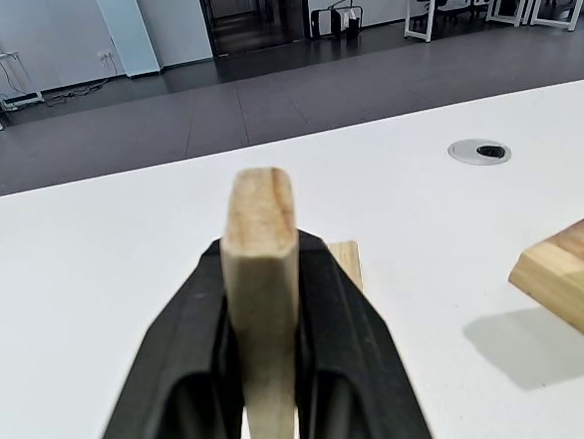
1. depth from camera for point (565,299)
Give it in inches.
7.3 in
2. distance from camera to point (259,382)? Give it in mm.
67 mm
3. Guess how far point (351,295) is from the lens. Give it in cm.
6.4 cm
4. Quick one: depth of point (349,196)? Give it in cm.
34.7 cm
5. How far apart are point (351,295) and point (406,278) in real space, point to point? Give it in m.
0.188 m
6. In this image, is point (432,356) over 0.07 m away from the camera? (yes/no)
yes
